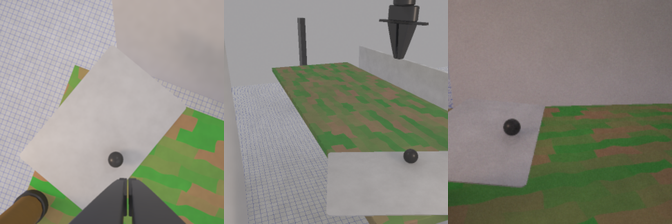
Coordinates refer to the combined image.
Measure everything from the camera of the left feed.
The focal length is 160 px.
1. Hey, which is nearer the camera, the point at (x=28, y=51) or the point at (x=208, y=204)?
the point at (x=208, y=204)
2. i need the depth for the ball located at (x=116, y=159)
Give it in m.
0.41 metres
3. Can you measure the point at (x=197, y=91) to the ball located at (x=116, y=159), in m?
1.13 metres
4. Tell me how far into the scene the point at (x=75, y=136) sits, measured from the camera. Give it in m.
0.46 metres
